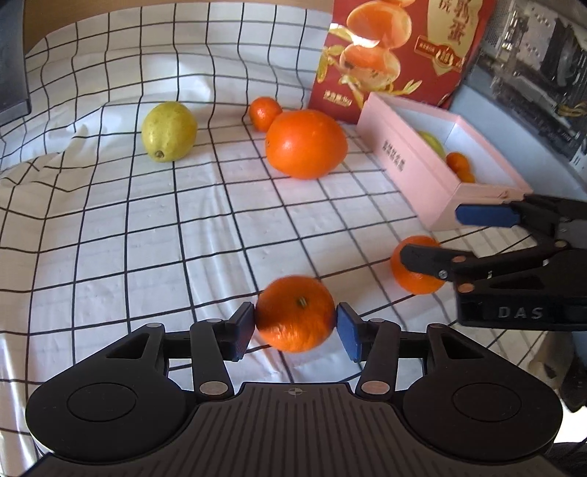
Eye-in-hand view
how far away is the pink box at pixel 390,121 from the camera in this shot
Roughly 11.7 inches.
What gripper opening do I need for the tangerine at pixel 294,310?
Roughly 1.6 inches.
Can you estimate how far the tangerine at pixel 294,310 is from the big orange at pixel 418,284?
Roughly 4.4 inches.
